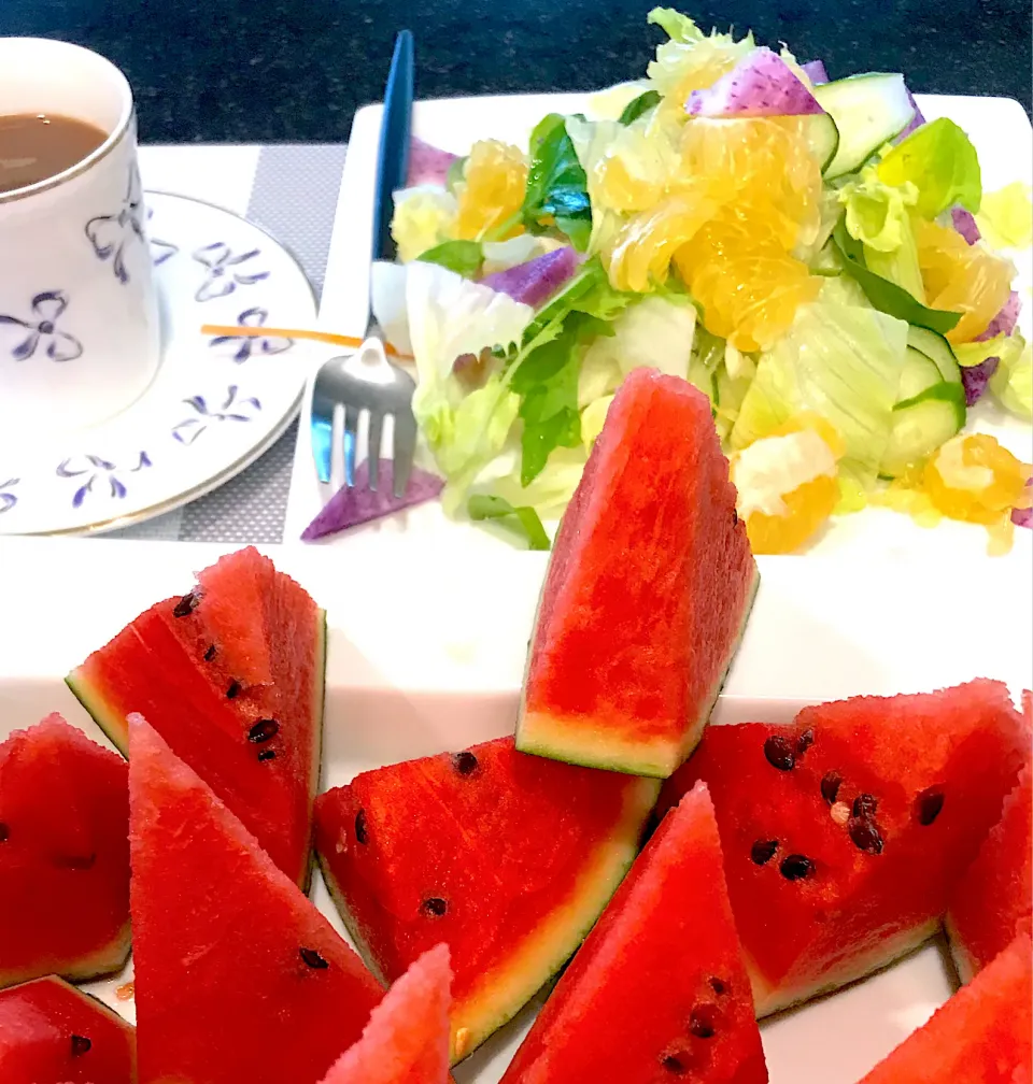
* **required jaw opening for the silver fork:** 26 mm
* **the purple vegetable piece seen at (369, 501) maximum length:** 35 mm
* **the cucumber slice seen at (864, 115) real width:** 35 mm
